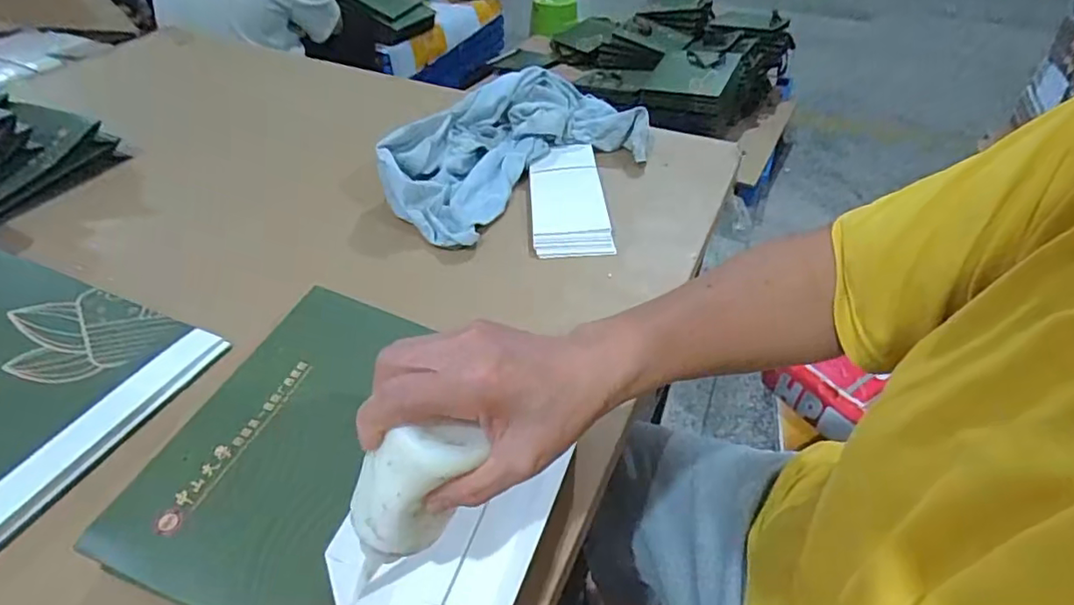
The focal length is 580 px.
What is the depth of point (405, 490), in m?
0.281
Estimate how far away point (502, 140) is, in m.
0.763
